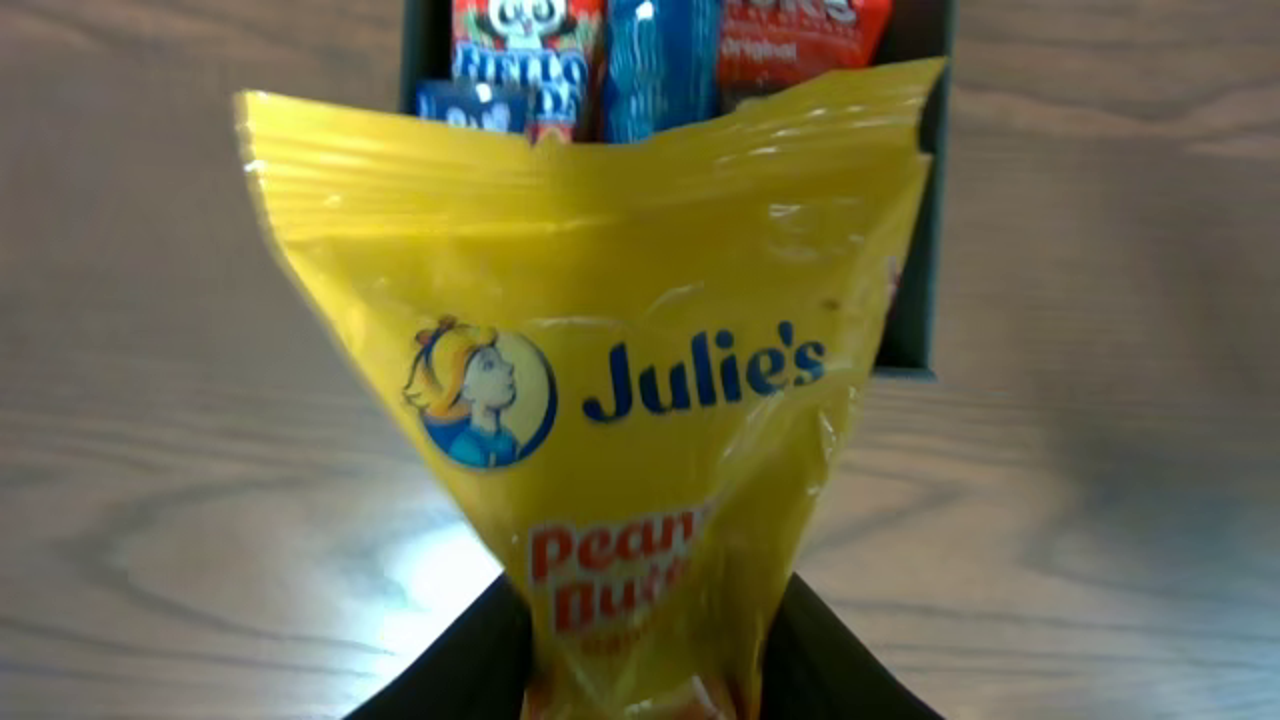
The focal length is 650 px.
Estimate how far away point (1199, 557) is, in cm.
34.1
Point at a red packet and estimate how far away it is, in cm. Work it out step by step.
Location: (527, 41)
Endpoints: (453, 71), (591, 71)
Size in pixels = 591 - 453 = 138 px
Actual size: about 5.0 cm
Distance = focal length * actual size / size in pixels = 650 * 5.0 / 138 = 23.6 cm
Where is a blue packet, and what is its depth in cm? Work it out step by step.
Location: (483, 107)
Endpoints: (419, 98), (528, 112)
Size in pixels = sqrt((528 - 419)^2 + (112 - 98)^2) = 110 px
Actual size: about 3.6 cm
Distance = focal length * actual size / size in pixels = 650 * 3.6 / 110 = 21.3 cm
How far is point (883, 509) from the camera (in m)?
0.32
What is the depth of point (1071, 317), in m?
0.33
